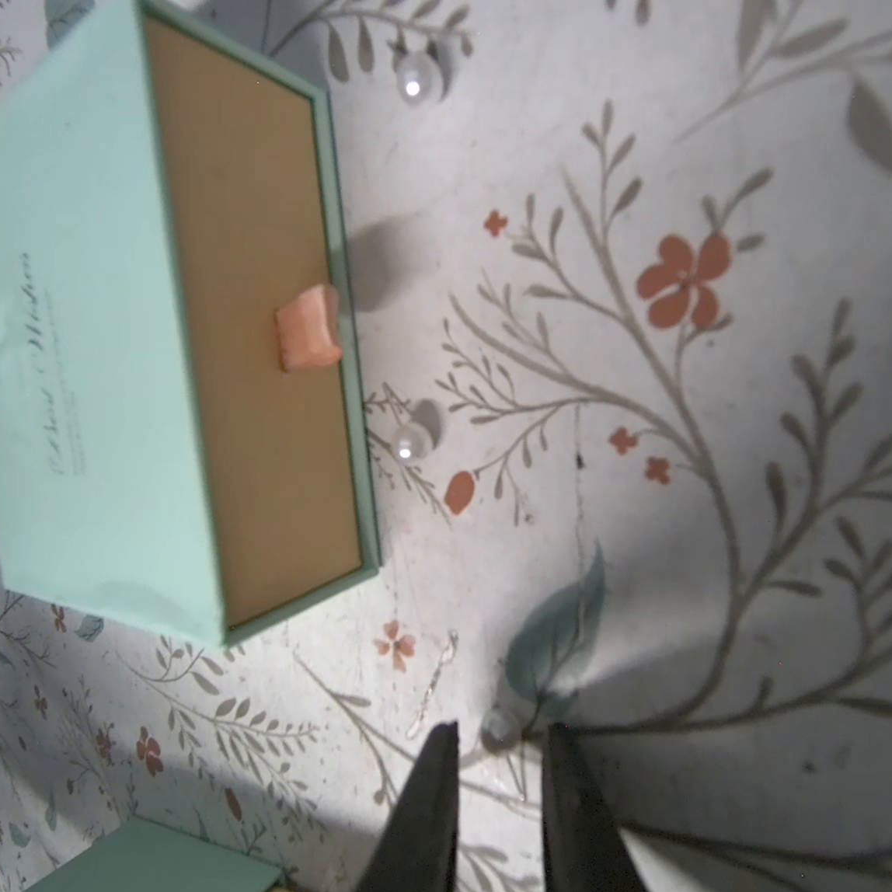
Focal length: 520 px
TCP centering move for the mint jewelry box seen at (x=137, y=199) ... left 2.2 inches, then up 3.4 inches
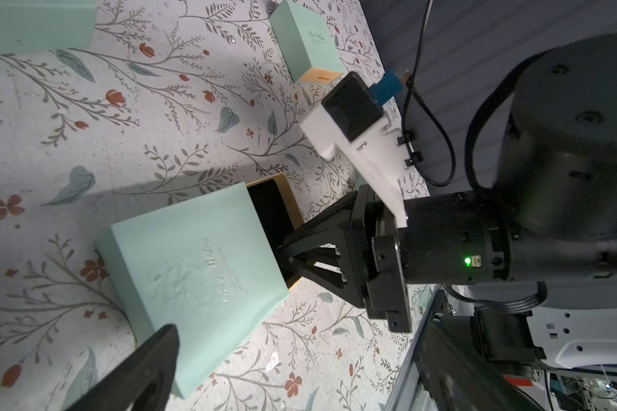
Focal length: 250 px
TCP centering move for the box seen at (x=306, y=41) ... right 0.4 inches, then up 4.3 inches
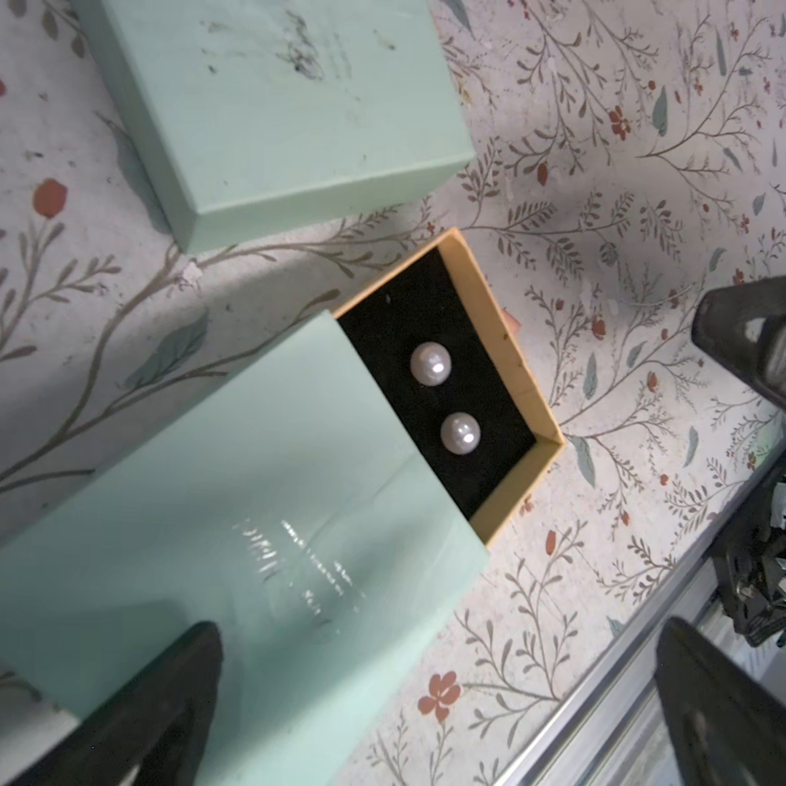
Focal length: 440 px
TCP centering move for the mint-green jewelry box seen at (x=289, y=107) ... left 1.5 inches, then up 3.9 inches
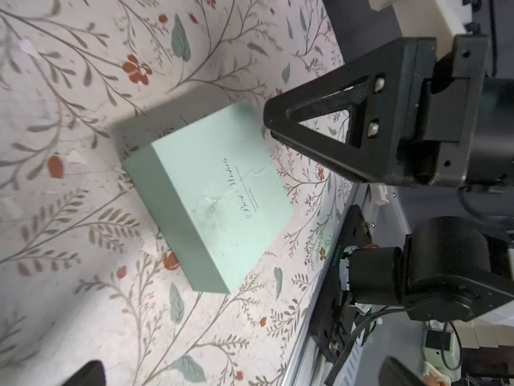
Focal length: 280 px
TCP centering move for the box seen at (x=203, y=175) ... left 0.8 inches, then up 1.4 inches
